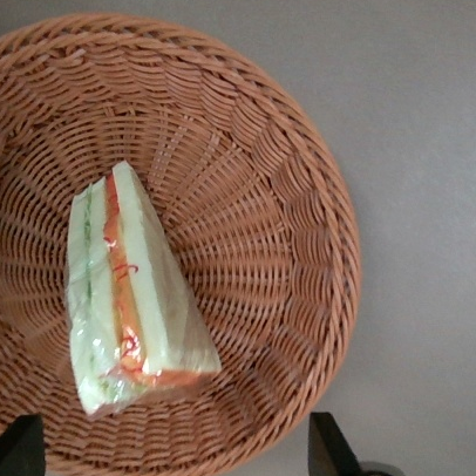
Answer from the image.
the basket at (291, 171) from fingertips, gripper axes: Right: 45 mm, up: 91 mm and forward: 118 mm.
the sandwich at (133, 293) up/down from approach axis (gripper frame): Up: 30 mm.
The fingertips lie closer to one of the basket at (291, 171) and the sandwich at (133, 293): the sandwich.
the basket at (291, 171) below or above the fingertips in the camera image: Above.
